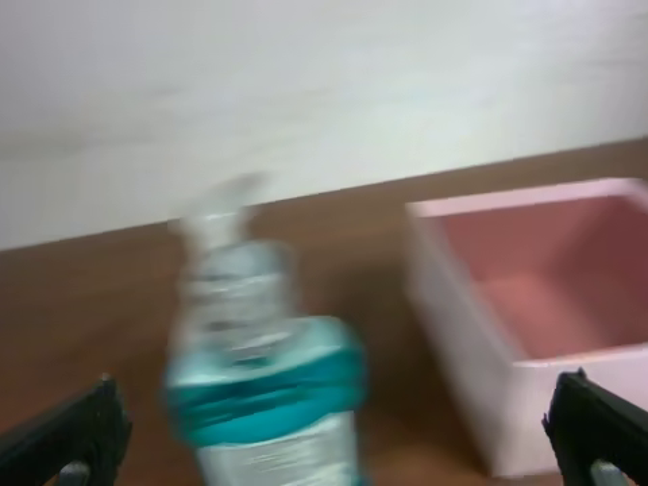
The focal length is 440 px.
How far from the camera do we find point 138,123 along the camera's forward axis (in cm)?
55.0

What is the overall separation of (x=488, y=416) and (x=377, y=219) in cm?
33.1

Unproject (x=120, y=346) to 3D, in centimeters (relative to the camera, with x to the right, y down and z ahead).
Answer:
(-17.7, 9.0, 38.8)

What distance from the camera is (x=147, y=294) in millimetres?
454

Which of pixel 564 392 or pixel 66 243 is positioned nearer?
pixel 564 392

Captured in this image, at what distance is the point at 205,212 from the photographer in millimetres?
214

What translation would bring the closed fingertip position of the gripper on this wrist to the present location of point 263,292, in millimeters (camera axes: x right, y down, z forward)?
(-23, -17, 53)

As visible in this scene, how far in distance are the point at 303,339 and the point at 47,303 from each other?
1.309 ft

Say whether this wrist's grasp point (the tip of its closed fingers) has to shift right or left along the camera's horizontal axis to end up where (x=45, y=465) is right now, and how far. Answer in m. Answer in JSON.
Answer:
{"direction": "left", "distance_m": 0.048}

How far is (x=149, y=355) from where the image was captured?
0.37 m

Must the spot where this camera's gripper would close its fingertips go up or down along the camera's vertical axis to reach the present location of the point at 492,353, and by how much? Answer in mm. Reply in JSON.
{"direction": "down", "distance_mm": 24}

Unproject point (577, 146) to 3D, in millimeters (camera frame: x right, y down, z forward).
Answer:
(426, -162, 716)

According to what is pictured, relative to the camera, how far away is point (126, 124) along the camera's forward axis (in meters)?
0.55

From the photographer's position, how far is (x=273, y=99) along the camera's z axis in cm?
57.2

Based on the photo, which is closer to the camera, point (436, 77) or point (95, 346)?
point (95, 346)

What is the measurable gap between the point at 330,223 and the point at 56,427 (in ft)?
1.60

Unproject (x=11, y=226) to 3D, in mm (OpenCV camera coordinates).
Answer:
(-398, -22, 571)

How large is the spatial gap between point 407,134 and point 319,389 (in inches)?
20.84

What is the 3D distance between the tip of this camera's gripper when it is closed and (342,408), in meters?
0.09

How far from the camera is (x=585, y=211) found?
1.255 feet

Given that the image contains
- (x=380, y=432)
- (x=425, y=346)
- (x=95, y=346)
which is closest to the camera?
(x=380, y=432)

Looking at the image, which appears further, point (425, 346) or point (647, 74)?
point (647, 74)

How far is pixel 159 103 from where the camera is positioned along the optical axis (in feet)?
1.79

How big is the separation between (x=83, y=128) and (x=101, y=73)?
2.80 inches

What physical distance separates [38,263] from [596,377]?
58.0 centimetres

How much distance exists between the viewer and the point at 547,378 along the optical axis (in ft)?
0.68

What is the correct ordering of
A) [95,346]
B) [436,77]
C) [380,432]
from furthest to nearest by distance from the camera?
[436,77], [95,346], [380,432]
